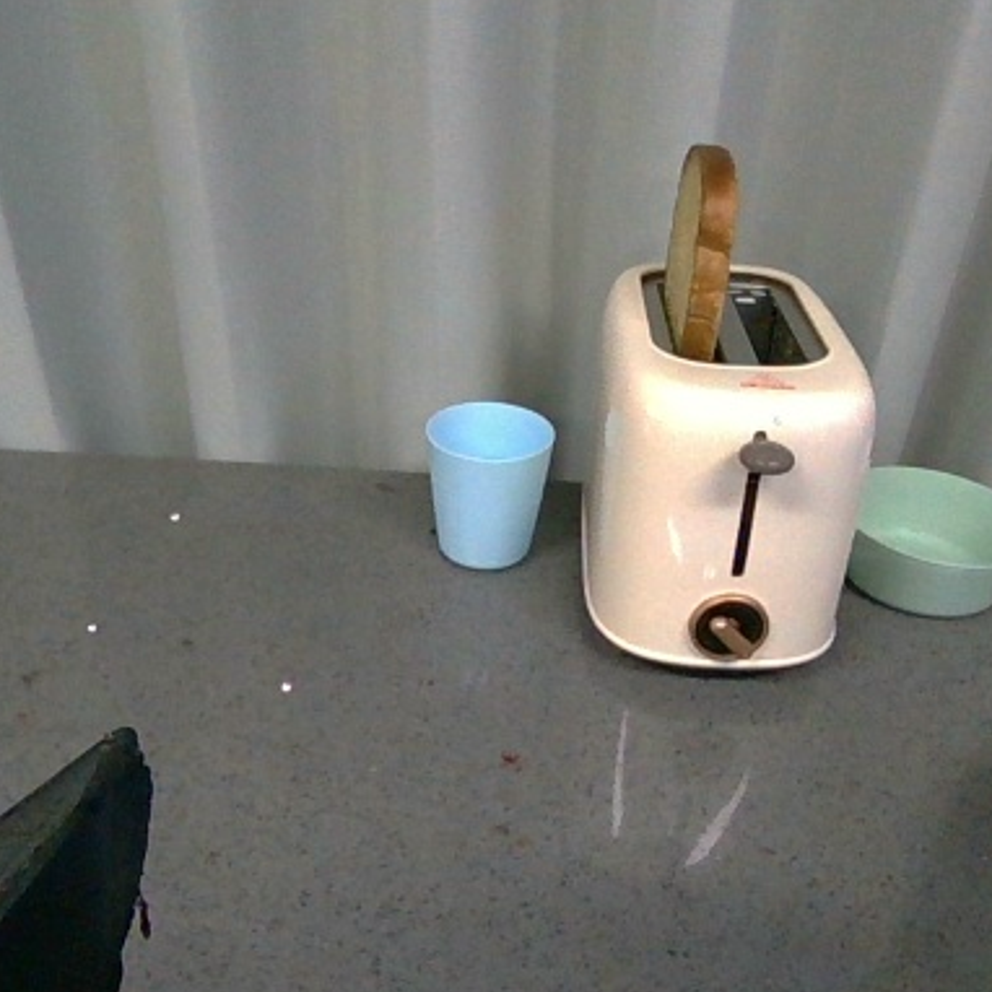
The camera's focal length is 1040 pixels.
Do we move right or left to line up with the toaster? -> right
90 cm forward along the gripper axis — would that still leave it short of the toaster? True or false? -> false
